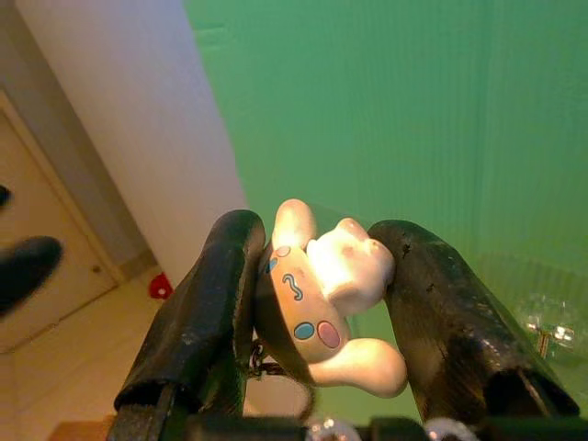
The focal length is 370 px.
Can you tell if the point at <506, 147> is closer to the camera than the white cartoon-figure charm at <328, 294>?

No

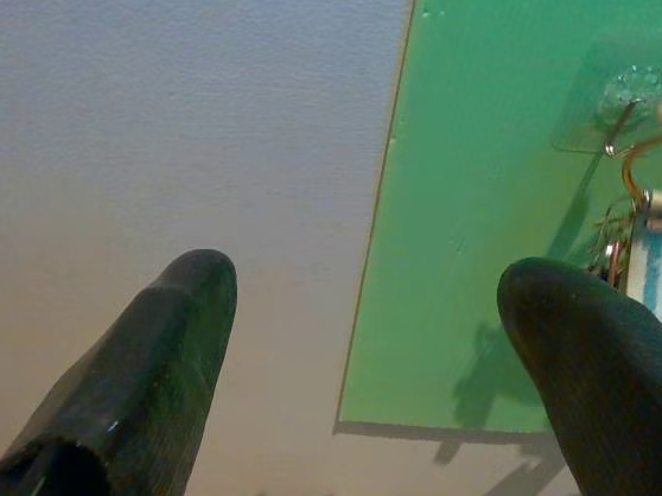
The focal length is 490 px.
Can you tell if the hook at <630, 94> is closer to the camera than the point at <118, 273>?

Yes

